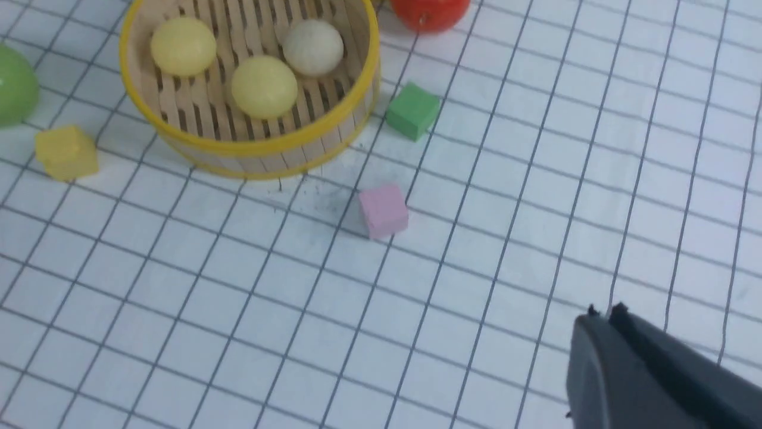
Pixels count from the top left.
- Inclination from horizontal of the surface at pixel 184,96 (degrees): 3
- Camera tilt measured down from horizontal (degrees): 70
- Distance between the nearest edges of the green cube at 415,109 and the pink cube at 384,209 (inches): 2.4
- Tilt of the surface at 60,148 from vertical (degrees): 88
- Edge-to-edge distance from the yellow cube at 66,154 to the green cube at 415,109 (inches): 10.2
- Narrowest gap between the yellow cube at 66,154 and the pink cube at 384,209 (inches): 9.5
